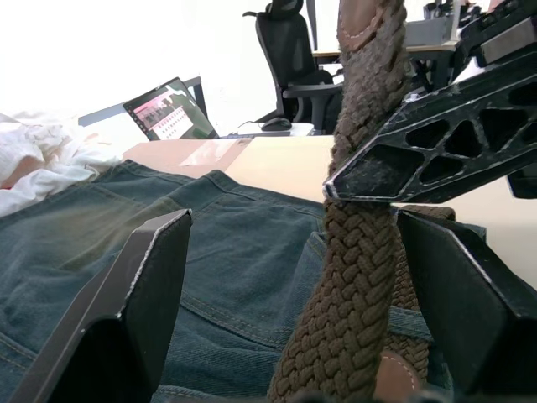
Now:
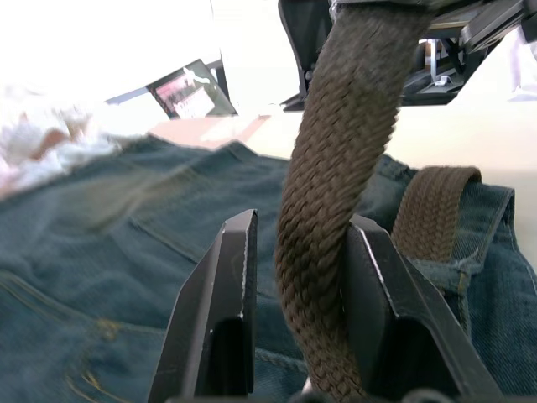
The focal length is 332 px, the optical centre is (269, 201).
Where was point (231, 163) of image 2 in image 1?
[212, 193]
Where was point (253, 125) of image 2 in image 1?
[234, 150]
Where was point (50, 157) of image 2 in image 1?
[23, 183]
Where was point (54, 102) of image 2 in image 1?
[27, 125]
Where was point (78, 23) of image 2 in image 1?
[52, 39]
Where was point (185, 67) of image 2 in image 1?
[163, 86]
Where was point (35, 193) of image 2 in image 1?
[6, 224]
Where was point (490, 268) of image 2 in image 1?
hidden
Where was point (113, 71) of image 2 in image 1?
[89, 89]
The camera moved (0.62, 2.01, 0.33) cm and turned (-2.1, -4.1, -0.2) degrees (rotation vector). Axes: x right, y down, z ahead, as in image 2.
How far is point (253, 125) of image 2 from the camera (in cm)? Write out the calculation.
In image 1: (234, 150)
Lens distortion: small
With the camera's turn undone = (234, 150) rotated by (2.1, 4.1, 0.2) degrees = (258, 138)
Parallax in y = 138 - 125 = 13 px
Pixels from centre = 138 - 201 = -63 px
Depth = (focal length × move down - pixels from centre × move ahead) / parallax = (332 × 2.01 - (-63) × 0.33) / 13 = (667.32 - (-20.79)) / 13 = 688.11 / 13 = 52.9 cm
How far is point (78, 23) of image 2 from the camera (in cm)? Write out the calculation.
In image 1: (52, 39)
Lens distortion: small
With the camera's turn undone = (52, 39) rotated by (2.1, 4.1, 0.2) degrees = (81, 30)
Parallax in y = 30 - 23 = 7 px, too small to triangulate
Estimated depth ≈ 85.9 cm
